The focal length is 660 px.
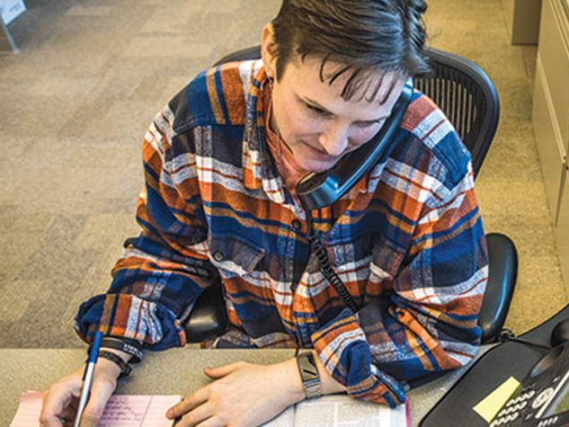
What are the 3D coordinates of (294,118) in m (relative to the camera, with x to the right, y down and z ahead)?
(0.01, -0.12, 0.84)

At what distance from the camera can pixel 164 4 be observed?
3976 mm

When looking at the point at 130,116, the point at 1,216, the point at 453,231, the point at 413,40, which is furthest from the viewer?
the point at 130,116

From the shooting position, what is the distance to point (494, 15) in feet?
11.9

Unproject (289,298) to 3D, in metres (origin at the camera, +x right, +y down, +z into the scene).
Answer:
(0.01, 0.14, 1.12)

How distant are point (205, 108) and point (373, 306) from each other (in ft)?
1.30

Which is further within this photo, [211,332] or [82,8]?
[82,8]

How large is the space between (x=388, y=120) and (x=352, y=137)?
0.08m

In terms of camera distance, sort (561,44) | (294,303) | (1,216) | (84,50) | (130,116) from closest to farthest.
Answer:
(294,303), (561,44), (1,216), (130,116), (84,50)

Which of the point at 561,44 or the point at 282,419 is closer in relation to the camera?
the point at 282,419

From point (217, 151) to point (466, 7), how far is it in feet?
10.2

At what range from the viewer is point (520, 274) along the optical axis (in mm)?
2087

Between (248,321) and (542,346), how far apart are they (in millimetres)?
502

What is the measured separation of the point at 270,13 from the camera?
12.3 ft

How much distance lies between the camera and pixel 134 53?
11.3 ft

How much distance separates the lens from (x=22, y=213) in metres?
2.50

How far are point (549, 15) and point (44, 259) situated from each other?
1.93m

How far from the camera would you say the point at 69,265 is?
2.27 meters

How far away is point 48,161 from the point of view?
2.75 metres

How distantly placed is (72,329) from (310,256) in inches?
48.4

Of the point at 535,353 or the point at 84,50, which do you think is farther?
the point at 84,50

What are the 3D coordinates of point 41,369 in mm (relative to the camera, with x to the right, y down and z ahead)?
(-368, 237, 1016)

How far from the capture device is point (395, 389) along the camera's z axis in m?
0.91
